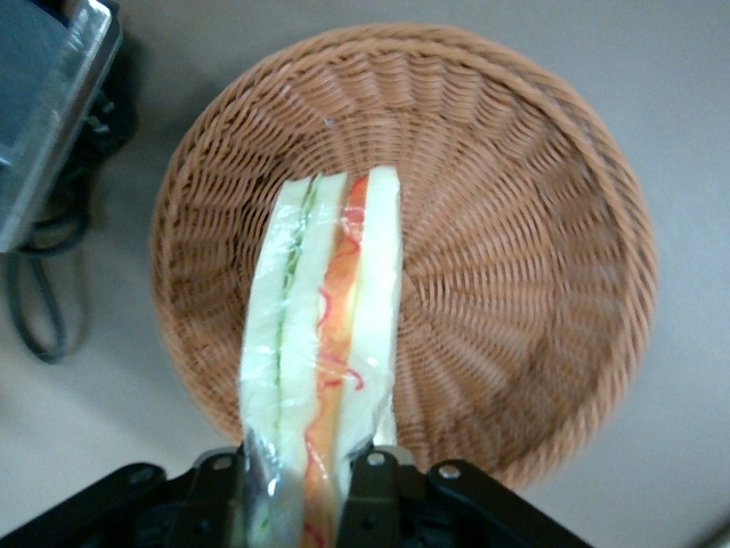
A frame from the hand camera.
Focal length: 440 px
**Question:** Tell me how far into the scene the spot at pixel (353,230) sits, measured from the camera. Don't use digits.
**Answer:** Six inches

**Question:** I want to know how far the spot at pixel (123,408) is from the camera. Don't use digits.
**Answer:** Fifteen inches

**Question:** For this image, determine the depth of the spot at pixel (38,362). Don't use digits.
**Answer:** Fifteen inches

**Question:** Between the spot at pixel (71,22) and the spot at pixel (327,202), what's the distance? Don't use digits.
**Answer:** Seven inches

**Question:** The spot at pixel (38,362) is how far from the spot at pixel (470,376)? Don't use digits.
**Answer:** Fourteen inches

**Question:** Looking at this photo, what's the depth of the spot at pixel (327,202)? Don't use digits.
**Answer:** Six inches

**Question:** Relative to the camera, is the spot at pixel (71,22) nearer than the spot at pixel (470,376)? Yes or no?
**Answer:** Yes

